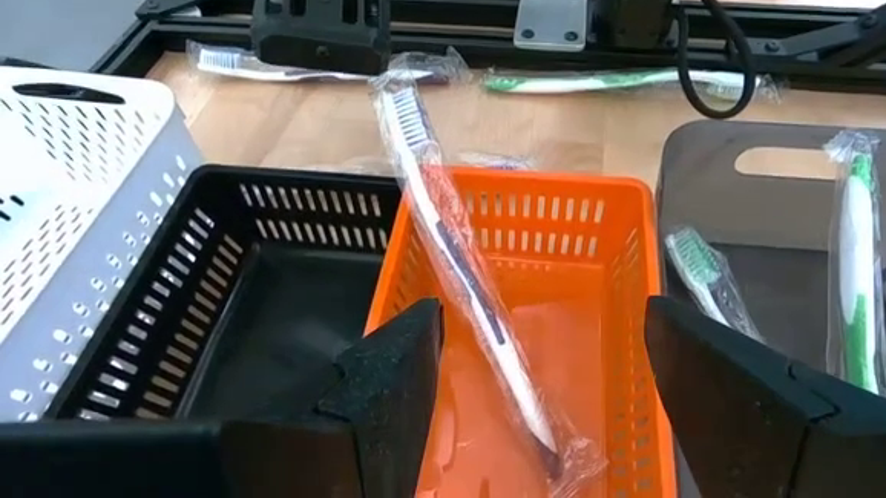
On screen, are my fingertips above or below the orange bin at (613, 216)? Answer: below
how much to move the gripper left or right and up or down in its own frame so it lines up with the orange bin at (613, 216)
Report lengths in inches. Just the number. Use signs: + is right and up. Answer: 1.8, -0.8
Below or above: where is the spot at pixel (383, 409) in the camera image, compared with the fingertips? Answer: below
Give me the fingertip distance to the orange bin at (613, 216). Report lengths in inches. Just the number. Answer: 5.5
